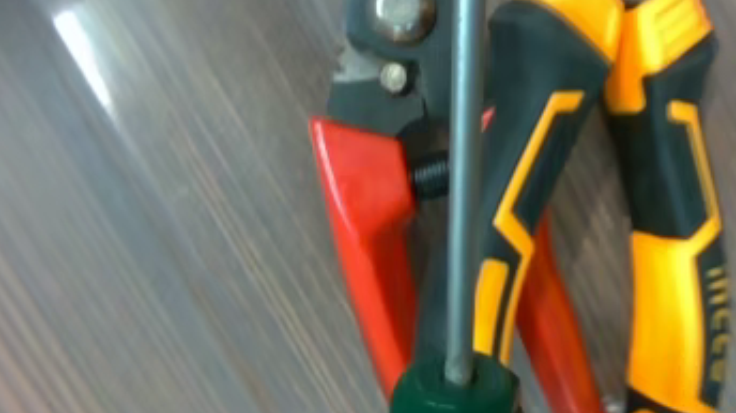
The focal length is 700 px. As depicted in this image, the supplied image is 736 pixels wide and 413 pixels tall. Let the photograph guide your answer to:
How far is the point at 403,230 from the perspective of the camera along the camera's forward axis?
145 mm

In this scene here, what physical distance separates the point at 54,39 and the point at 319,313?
0.091 meters

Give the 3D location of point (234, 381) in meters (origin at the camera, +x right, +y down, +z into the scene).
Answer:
(-0.034, 0.046, 0.186)

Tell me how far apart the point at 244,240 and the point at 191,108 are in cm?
3.4

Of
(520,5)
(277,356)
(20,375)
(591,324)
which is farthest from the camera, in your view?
(20,375)

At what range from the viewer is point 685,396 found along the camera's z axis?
0.135 meters

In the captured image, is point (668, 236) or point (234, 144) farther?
point (234, 144)

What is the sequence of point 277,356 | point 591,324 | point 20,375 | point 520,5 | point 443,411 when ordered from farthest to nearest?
point 20,375 > point 277,356 > point 591,324 > point 520,5 > point 443,411

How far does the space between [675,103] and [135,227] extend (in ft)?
0.431

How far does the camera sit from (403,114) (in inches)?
5.64

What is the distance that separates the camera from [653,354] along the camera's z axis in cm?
13.9

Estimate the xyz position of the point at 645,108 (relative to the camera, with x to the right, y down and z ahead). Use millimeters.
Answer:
(52, -19, 126)

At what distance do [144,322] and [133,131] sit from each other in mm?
50

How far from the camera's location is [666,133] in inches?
5.01

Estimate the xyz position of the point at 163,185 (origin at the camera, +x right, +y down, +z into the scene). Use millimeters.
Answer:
(-49, -5, 178)

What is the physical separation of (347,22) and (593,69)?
50mm

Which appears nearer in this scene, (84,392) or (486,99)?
(486,99)

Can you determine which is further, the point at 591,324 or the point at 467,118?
the point at 591,324

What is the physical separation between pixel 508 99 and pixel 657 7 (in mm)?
32

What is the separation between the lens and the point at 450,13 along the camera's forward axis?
13.7 centimetres

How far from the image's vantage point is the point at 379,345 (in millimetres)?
147

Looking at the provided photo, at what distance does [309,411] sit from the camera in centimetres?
18.2

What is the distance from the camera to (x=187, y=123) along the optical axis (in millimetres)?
173
